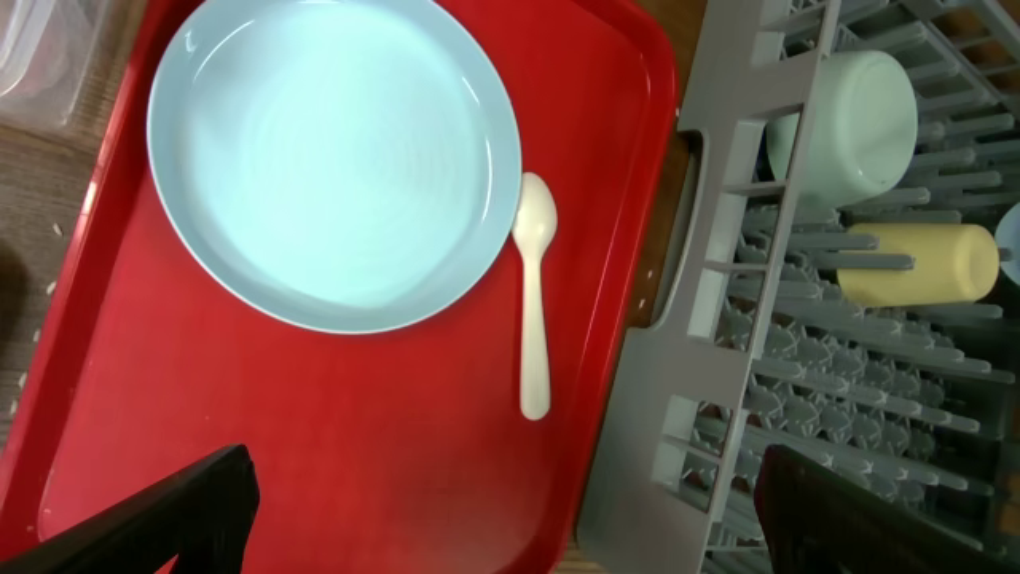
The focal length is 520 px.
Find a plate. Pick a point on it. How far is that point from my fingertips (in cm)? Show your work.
Where the fingertips would meet: pixel (505, 471), depth ≈ 9.5 cm
Plate: pixel (335, 141), depth ≈ 27.6 cm
Ahead = object depth - fingertip depth = 27.6 - 9.5 = 18.1 cm
Right of the fingertips ≈ -9.3 cm
Down from the fingertips ≈ -11.3 cm
Distance = √(ahead² + right² + down²) = √(18.1² + (-9.3)² + (-11.3)²) = 23.3 cm
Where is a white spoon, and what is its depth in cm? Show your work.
Pixel: (536, 209)
Opposite edges: (526, 416), (536, 176)
Apparent size = √((536 - 526)² + (416 - 176)²) = 240 px
Real size ≈ 15.4 cm
Distance = focal length × real size / apparent size = 520 × 15.4 / 240 = 33.4 cm
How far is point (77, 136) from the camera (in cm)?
23.0
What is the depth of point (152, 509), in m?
0.069
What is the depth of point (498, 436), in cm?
33.4
